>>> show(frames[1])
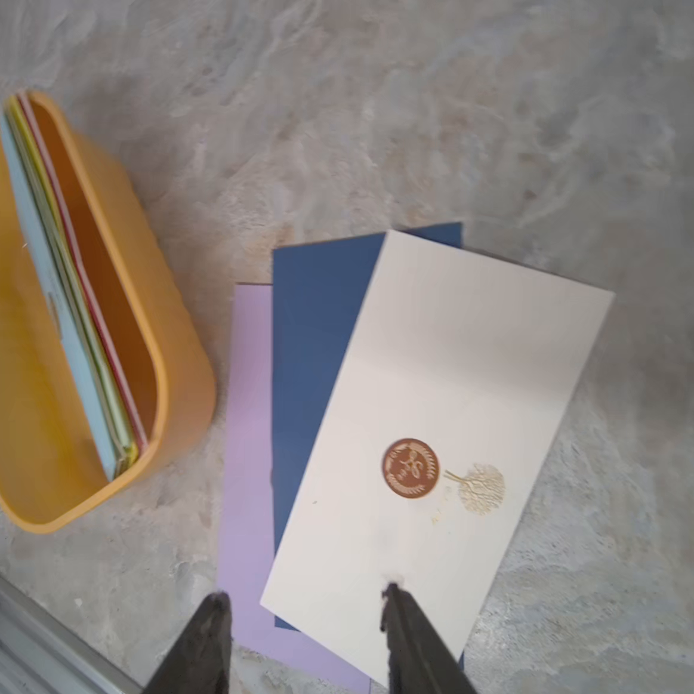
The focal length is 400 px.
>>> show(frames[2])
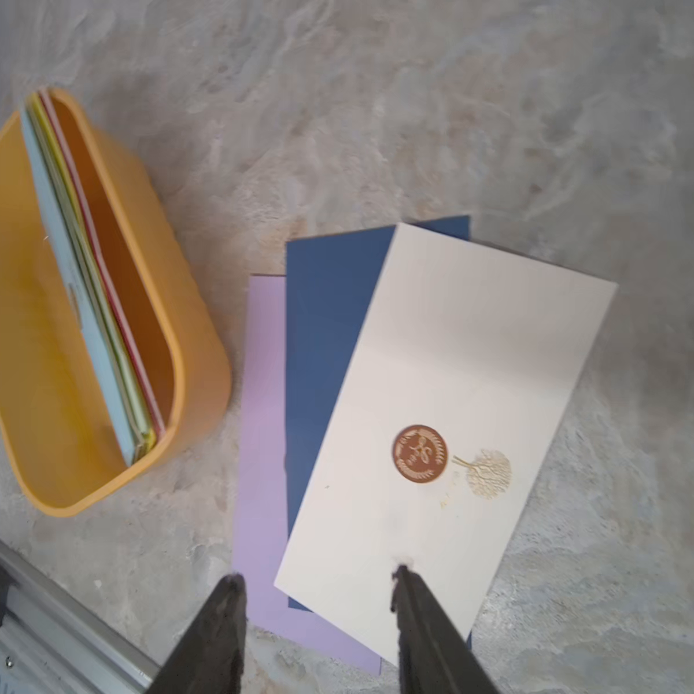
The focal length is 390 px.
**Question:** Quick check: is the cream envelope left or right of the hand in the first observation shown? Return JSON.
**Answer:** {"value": "right"}

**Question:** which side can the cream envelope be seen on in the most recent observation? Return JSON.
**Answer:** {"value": "right"}

